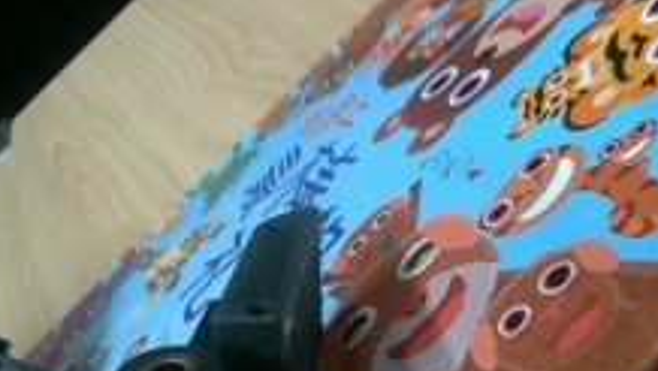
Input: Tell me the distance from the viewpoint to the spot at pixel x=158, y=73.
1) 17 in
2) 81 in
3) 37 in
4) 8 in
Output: 1) 17 in
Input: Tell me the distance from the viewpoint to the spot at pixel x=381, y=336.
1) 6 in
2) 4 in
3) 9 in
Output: 2) 4 in
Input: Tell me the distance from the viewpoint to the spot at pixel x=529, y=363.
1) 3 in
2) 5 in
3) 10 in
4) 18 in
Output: 1) 3 in
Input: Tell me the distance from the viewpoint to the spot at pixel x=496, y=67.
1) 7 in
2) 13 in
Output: 1) 7 in
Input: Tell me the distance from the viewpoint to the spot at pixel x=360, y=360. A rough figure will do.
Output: 4 in
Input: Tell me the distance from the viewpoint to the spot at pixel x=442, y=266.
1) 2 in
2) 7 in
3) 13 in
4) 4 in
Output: 4) 4 in
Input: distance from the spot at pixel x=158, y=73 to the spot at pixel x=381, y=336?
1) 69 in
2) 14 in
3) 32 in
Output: 2) 14 in
